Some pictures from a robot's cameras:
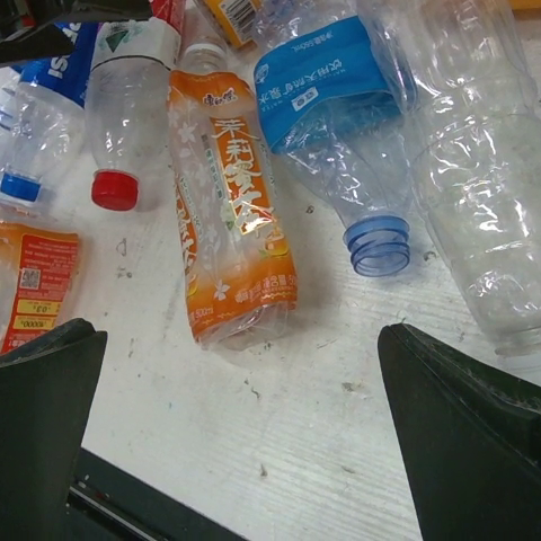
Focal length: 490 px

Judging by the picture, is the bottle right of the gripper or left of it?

left

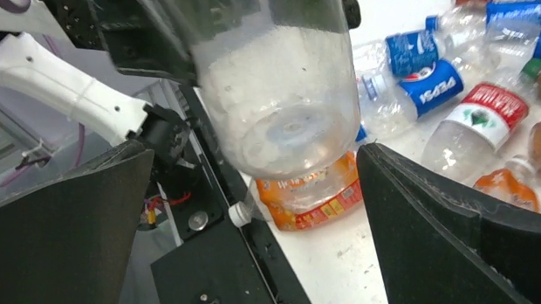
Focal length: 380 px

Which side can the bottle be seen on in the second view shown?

right

